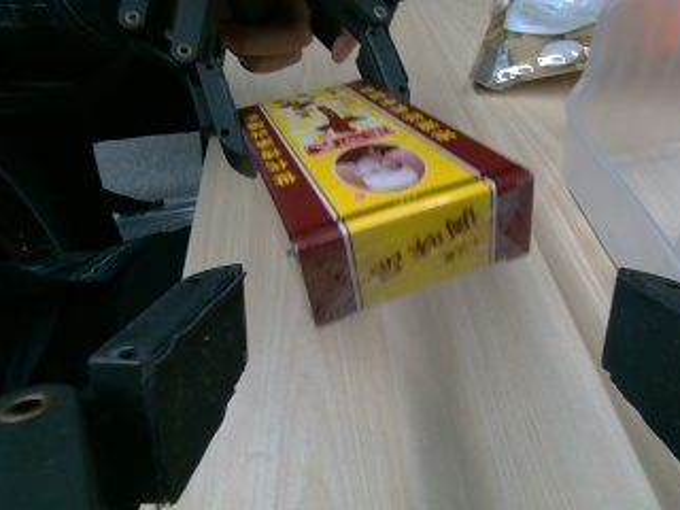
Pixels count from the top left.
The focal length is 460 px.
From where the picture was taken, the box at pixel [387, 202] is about 0.106 m away.
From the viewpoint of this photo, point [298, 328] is 0.229 m away.
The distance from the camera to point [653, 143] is 0.259 m.
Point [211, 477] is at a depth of 0.189 m.
